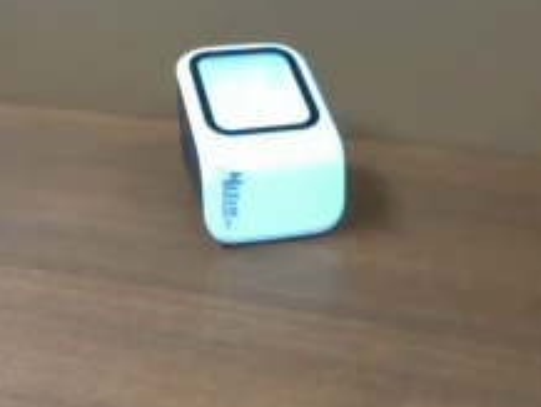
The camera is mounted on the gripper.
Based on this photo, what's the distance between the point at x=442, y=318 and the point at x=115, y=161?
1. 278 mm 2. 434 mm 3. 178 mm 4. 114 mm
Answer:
1.
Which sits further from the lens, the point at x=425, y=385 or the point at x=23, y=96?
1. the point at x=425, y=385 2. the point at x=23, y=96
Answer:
2.
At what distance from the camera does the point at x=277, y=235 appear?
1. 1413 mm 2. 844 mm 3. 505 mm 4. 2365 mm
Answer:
3.
